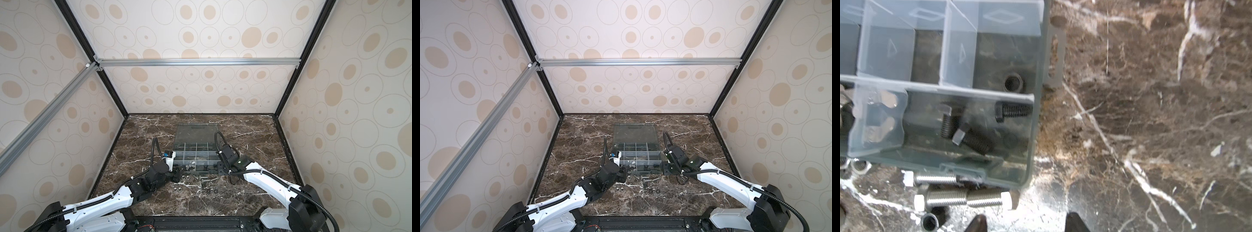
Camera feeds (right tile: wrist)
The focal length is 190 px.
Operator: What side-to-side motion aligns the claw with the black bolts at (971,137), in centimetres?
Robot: 5.2 cm left.
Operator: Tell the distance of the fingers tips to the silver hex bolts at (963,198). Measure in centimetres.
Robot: 11.1 cm.
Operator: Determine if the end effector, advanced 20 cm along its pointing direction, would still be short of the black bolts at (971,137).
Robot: No.
